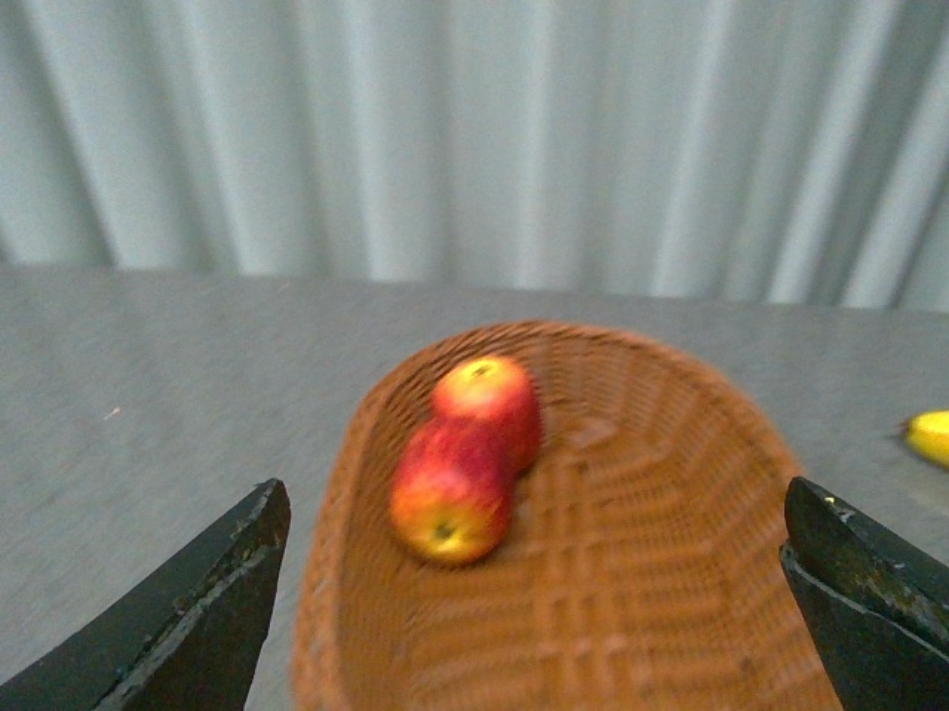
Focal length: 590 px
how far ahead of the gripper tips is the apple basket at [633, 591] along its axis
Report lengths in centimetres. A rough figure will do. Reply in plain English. The remaining forward travel before the fingers are even with the apple basket at [633, 591] is 12 cm.
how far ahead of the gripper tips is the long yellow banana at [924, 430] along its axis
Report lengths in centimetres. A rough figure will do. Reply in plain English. The remaining forward travel before the fingers are even with the long yellow banana at [924, 430] is 22 cm.
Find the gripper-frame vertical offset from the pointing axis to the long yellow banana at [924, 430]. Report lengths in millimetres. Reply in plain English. The TCP, moving up or down in the end effector's frame to center on the long yellow banana at [924, 430], needs to go 154 mm down.
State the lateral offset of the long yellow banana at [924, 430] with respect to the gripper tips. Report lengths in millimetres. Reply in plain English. The sideways correction needed to align the end effector with the long yellow banana at [924, 430] is 278 mm to the right.
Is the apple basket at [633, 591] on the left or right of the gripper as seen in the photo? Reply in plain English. Aligning the TCP with the apple basket at [633, 591] requires a shift to the right.
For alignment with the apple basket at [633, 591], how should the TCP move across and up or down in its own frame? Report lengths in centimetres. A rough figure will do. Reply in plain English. To line the gripper up with the apple basket at [633, 591] in its own frame, it should move 7 cm to the right and 17 cm down.
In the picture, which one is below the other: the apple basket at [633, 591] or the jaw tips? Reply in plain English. The apple basket at [633, 591] appears below the jaw tips in the picture.
